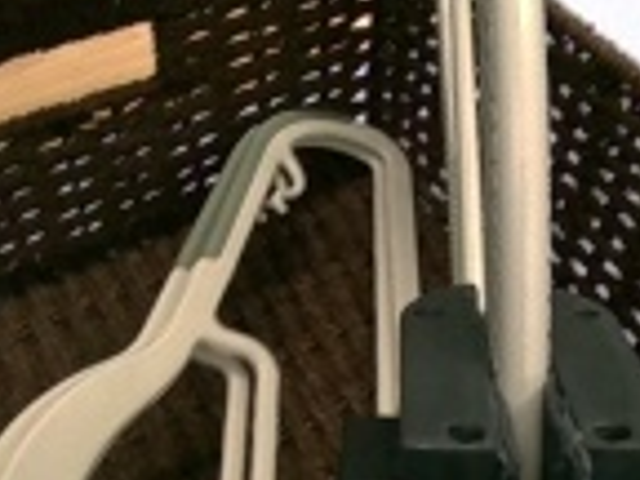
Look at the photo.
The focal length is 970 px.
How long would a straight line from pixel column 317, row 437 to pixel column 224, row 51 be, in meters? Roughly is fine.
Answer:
I get 0.14 meters.
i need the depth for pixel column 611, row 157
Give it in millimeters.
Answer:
It's roughly 283 millimeters from the lens.
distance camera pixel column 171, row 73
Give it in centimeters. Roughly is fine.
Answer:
Pixel column 171, row 73 sits about 34 centimeters away.
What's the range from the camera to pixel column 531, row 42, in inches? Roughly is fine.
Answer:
It's about 3 inches away.
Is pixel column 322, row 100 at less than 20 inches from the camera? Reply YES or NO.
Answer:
YES
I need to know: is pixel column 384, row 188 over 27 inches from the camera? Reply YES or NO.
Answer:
NO
